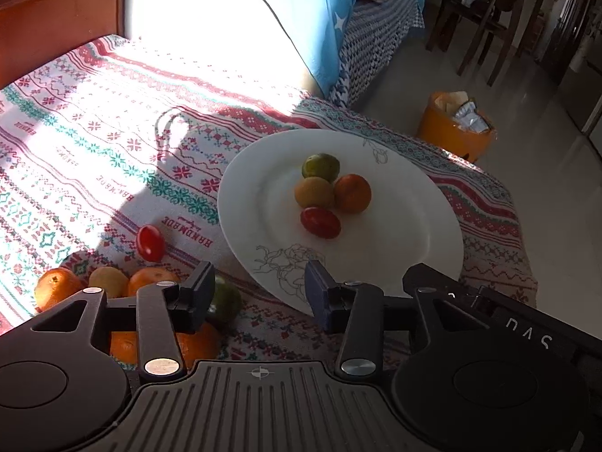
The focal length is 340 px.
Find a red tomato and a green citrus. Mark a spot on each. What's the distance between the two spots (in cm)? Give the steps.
Red tomato: pixel (320, 222), depth ≈ 23.6 cm
Green citrus: pixel (320, 164), depth ≈ 26.7 cm
Difference across the image ≈ 4.4 cm
Depth difference = 26.7 - 23.6 = 3.1 cm
Straight-line distance = sqrt(difference across the image^2 + depth difference^2) = sqrt(4.4^2 + 3.1^2) = 5.4 cm
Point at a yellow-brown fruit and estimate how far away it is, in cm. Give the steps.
Pixel: (313, 192)
Edges: (294, 192), (334, 193)
Apparent size = sqrt((334 - 294)^2 + (193 - 192)^2) = 40 px
Actual size ≈ 3.0 cm
Depth = focal length * actual size / apparent size = 340 * 3.0 / 40 = 25.5 cm
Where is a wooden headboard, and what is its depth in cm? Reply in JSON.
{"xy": [5, 26], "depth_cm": 26.2}
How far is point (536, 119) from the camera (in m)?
1.676
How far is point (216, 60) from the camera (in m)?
0.412
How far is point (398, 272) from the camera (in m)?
0.225
